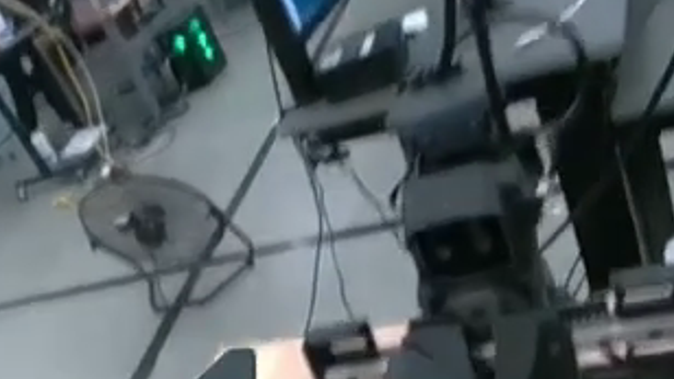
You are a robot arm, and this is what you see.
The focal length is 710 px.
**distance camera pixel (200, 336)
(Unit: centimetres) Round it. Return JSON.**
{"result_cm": 250}

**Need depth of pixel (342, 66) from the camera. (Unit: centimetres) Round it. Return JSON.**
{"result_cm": 99}

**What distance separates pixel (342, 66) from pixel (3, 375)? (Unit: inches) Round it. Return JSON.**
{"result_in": 97}

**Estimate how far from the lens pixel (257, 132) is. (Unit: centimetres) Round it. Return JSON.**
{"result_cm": 403}

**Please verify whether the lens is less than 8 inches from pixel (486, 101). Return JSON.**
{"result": false}

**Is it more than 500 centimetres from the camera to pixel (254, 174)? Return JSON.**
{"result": false}

